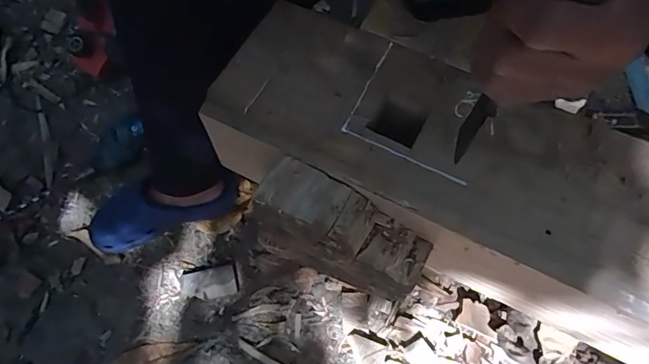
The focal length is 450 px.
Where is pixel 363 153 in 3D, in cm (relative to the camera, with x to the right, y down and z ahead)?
(3.7, -2.8, 43.6)

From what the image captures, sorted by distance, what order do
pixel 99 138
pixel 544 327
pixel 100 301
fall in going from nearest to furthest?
pixel 544 327 < pixel 100 301 < pixel 99 138

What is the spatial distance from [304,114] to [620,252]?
0.310 meters

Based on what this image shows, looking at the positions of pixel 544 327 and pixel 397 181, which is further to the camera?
pixel 544 327

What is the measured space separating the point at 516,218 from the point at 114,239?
64.0 centimetres

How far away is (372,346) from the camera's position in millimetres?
716

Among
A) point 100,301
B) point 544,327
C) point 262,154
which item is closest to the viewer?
point 262,154

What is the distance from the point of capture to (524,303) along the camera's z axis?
0.465 meters

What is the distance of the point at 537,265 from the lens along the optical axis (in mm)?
390

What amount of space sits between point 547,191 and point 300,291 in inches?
18.33

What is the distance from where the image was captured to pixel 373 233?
44.1 centimetres

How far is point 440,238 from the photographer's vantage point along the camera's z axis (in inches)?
16.95

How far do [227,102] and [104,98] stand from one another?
23.09 inches

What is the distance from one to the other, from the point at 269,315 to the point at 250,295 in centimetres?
4.7

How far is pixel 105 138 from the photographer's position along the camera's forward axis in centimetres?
85.6

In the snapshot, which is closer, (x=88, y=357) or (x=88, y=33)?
(x=88, y=357)

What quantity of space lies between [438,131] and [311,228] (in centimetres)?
15.6

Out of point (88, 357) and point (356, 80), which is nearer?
point (356, 80)

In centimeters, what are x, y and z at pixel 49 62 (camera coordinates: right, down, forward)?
(-58.2, -25.2, 96.0)

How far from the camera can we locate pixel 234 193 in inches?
32.78

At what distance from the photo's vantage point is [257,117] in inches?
17.74

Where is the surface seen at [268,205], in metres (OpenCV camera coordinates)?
(-0.052, 0.021, 0.415)

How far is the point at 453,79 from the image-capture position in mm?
463
